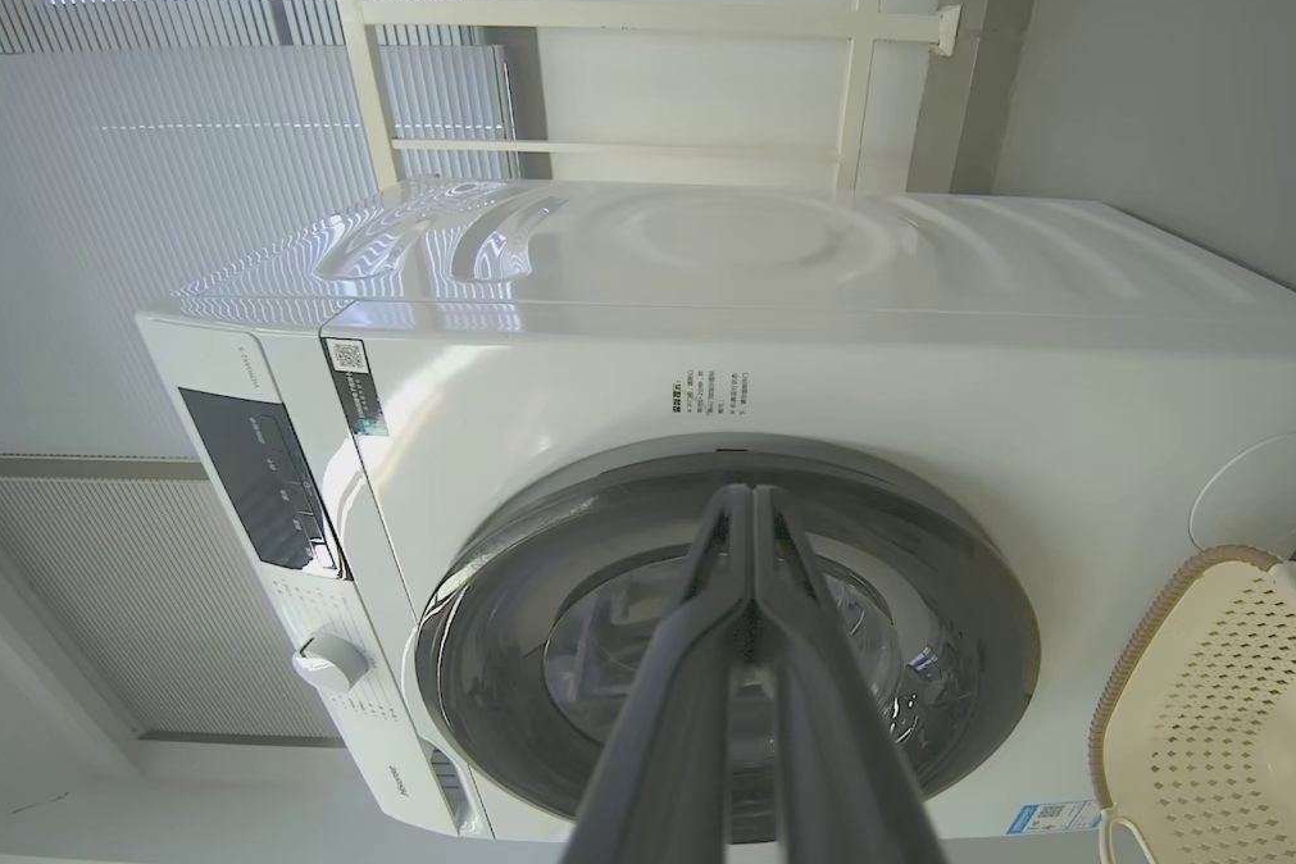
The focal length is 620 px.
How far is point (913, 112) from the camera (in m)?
1.057
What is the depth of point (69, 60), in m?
0.967
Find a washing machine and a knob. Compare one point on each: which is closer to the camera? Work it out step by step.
Washing machine: at (1044, 407), depth ≈ 38.1 cm
Knob: at (331, 663), depth ≈ 48.4 cm
Comparison: 38.1 < 48.4
Closer to the camera: washing machine
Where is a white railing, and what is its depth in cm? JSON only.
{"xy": [862, 26], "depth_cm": 94.8}
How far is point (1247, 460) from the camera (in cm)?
40.4
